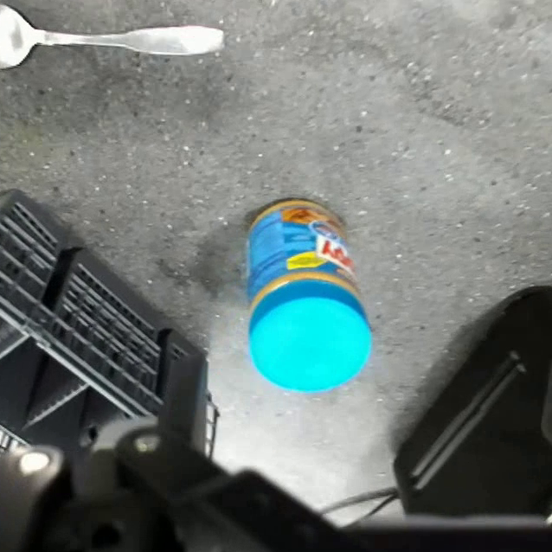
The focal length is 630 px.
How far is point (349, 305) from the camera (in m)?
0.357
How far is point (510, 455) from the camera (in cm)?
46.9
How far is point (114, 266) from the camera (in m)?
0.482
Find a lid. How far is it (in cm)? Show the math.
Position in the image: (309, 326)
Edge pixels: (249, 336), (370, 336)
Span in pixels = 370 - 249 = 121 px
Physical span: about 7.0 cm
Distance = focal length * physical span / span in pixels = 630 * 7.0 / 121 = 36.4 cm
